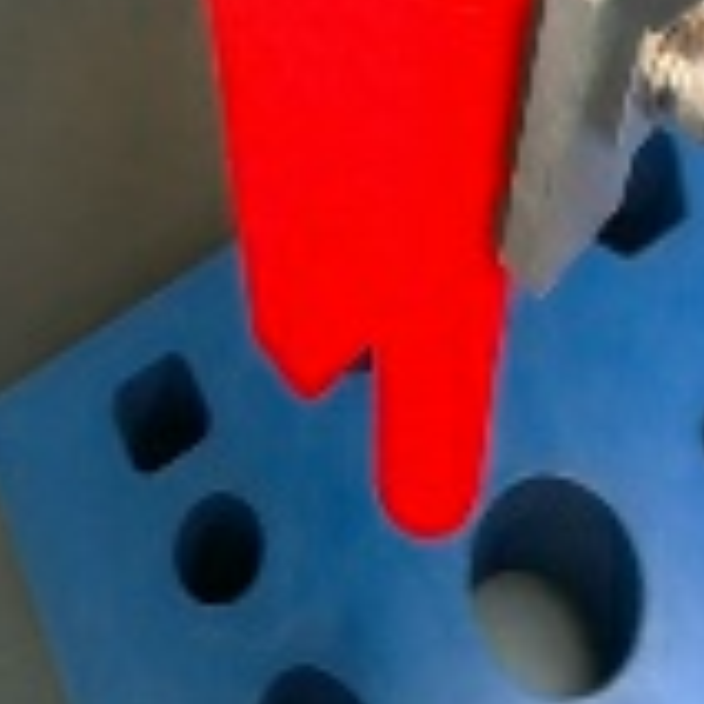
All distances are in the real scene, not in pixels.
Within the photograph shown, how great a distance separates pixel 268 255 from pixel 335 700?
0.112 meters

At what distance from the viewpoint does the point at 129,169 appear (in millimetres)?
318

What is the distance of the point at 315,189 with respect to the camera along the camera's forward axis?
6.01 inches

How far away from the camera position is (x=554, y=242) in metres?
0.130

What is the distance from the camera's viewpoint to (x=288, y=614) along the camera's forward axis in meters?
0.253

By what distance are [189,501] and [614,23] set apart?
178 millimetres

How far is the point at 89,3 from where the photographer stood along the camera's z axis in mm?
304

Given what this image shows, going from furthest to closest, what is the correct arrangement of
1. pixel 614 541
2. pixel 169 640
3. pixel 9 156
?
pixel 9 156 > pixel 614 541 > pixel 169 640

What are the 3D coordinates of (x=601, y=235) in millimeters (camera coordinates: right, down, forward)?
(85, -30, 356)

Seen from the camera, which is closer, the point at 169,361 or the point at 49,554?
the point at 49,554

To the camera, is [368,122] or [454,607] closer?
[368,122]

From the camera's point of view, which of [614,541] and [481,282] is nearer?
[481,282]

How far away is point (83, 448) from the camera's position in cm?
26.9

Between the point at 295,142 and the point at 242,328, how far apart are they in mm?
136

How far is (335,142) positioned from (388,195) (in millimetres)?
10

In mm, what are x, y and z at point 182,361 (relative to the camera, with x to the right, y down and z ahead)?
(-46, 2, 282)

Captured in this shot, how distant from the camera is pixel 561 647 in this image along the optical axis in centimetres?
29.9

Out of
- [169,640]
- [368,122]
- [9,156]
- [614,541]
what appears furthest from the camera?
[9,156]

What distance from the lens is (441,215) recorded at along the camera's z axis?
0.131 m

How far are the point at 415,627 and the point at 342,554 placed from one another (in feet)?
0.073

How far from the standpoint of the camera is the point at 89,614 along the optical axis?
0.252 meters

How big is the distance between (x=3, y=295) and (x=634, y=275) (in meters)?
0.185

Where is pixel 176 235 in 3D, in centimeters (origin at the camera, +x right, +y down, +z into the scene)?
(-5.6, -2.8, 32.7)
